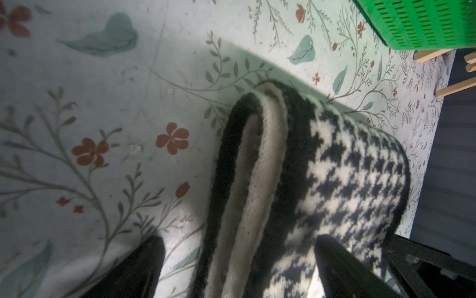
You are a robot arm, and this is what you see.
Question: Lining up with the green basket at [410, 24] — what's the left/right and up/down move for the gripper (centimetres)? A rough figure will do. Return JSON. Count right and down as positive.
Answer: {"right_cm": 16, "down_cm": -11}

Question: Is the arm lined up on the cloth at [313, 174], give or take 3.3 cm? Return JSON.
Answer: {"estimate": false}

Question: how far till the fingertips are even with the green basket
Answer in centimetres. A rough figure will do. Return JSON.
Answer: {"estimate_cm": 13}

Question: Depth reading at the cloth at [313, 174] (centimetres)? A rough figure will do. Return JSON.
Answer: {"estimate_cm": 8}

